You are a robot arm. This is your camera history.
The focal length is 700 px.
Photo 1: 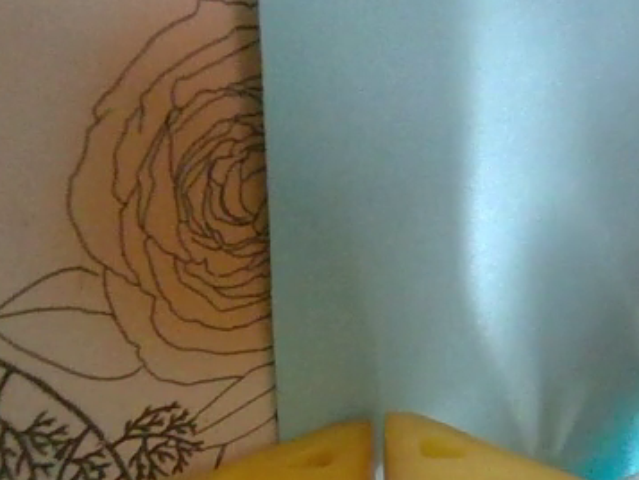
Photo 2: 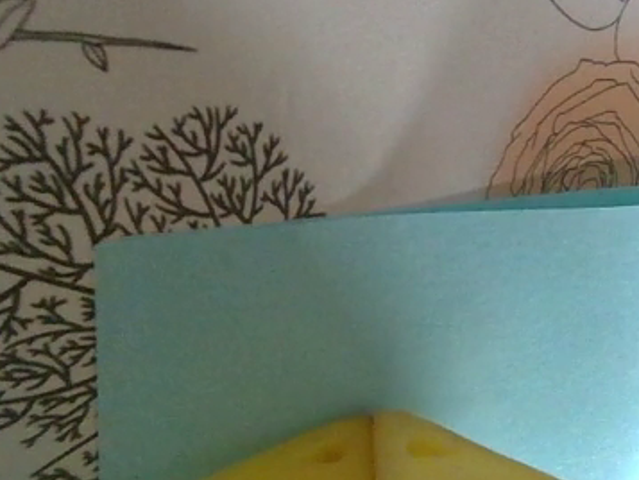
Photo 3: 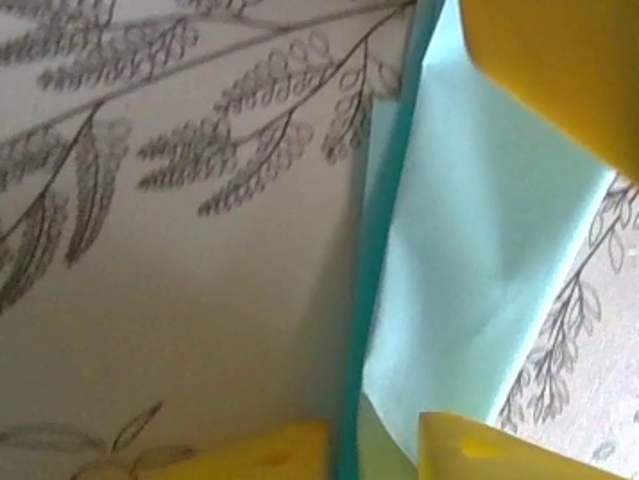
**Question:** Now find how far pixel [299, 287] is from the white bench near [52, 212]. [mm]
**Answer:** 32

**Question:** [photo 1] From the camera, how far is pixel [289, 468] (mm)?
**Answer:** 78

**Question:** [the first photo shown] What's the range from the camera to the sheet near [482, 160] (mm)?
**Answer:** 90

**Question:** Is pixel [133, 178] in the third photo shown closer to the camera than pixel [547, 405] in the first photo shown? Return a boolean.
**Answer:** true

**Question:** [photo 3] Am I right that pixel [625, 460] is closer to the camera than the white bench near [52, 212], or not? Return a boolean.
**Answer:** false

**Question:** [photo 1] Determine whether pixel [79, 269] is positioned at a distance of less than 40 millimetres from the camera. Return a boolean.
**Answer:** false

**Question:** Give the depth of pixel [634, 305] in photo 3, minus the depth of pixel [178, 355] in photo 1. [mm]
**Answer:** 47

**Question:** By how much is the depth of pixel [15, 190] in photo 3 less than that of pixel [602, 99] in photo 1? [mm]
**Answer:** 25

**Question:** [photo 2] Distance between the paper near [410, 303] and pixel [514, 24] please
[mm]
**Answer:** 37

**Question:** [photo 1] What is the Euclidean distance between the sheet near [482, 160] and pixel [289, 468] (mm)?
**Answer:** 45

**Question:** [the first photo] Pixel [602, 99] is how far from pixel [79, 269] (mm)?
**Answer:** 80

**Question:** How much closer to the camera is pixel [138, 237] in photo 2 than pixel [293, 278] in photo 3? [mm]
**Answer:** 24

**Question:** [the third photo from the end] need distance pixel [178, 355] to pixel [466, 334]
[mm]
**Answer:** 43

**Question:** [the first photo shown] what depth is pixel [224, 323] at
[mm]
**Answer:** 76

